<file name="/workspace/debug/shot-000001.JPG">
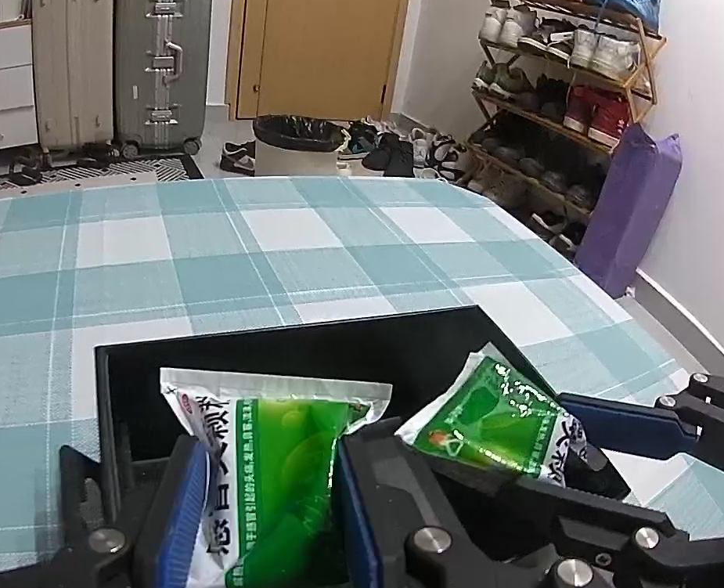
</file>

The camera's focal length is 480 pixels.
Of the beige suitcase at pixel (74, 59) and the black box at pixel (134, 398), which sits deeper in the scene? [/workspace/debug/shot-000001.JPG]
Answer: beige suitcase
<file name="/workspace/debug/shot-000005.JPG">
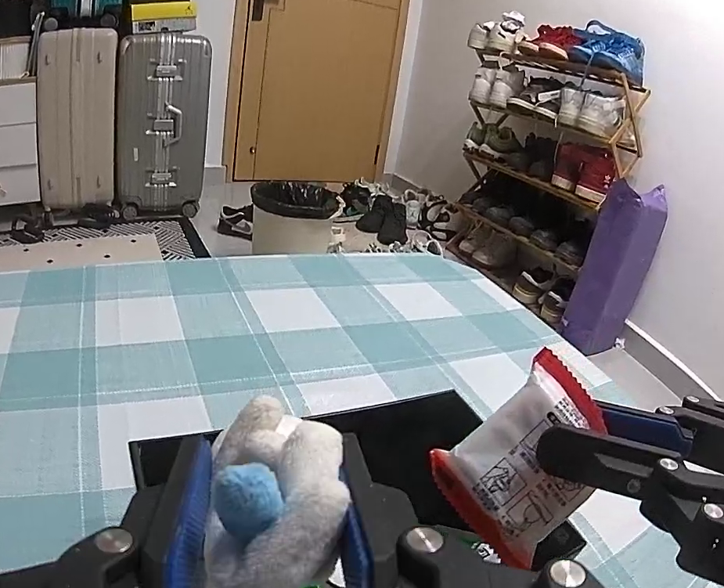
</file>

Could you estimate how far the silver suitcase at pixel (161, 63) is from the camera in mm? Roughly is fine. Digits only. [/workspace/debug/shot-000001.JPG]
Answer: 1478
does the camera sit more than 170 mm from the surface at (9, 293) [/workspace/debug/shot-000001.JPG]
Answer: yes
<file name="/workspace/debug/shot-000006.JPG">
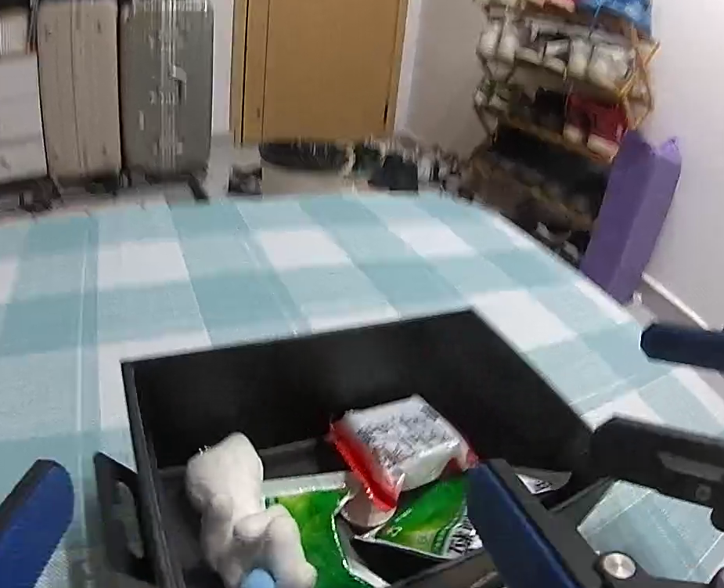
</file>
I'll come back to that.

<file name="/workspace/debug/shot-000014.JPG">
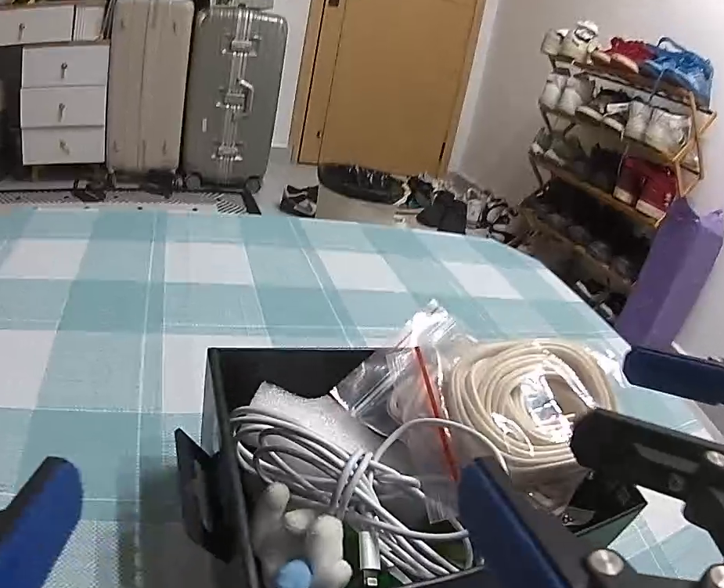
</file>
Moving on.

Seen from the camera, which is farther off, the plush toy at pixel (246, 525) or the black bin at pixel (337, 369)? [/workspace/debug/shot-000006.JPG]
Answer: black bin
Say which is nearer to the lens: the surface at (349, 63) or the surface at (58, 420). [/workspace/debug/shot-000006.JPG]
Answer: surface at (58, 420)
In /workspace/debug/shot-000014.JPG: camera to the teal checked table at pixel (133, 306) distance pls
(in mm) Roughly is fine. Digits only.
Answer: 325
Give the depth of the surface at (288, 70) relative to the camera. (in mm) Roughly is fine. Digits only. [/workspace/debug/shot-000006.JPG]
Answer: 2209
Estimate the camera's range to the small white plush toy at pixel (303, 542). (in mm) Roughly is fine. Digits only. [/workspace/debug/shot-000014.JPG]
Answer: 163
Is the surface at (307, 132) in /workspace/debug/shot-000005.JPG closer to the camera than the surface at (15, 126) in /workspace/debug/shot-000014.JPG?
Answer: no
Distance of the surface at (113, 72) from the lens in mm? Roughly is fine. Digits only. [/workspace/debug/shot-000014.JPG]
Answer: 1450
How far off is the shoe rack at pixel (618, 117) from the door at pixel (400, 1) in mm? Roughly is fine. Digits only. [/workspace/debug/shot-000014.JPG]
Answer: 1314
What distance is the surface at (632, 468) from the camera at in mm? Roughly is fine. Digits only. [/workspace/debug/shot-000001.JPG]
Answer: 266
